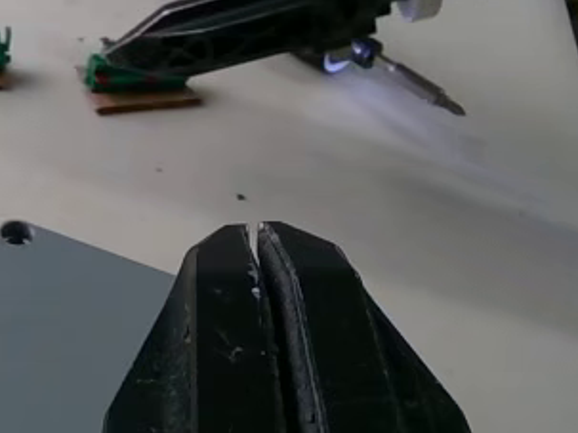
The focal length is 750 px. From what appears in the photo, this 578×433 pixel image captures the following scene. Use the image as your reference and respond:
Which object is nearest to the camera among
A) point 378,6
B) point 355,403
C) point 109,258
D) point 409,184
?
point 355,403

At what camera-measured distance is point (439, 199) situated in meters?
0.33

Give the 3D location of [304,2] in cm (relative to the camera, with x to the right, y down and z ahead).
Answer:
(0.5, -7.5, 26.5)

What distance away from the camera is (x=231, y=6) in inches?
10.62

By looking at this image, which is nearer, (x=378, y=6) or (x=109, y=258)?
(x=109, y=258)

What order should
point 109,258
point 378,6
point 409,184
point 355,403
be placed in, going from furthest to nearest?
1. point 409,184
2. point 378,6
3. point 109,258
4. point 355,403

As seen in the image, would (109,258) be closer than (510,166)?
Yes

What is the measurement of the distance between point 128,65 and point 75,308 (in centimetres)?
14.8

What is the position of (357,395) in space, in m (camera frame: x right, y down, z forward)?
(0.006, 0.015, 0.066)

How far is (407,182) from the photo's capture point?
33.2 centimetres

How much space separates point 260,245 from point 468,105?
0.33 metres

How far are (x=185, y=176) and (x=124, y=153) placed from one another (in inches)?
1.01

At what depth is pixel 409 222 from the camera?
12.26 inches

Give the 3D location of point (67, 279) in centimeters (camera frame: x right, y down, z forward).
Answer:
(-5.0, 1.4, 16.6)

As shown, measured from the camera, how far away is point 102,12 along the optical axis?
35.8 cm

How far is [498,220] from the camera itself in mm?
335

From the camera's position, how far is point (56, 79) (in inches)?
12.05

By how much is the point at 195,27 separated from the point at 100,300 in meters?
0.14

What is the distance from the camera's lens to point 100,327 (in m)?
0.16

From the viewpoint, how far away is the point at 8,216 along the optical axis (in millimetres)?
244

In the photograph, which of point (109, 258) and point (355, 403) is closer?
point (355, 403)

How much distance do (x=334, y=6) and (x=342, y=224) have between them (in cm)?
8.2

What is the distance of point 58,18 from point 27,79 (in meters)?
0.06
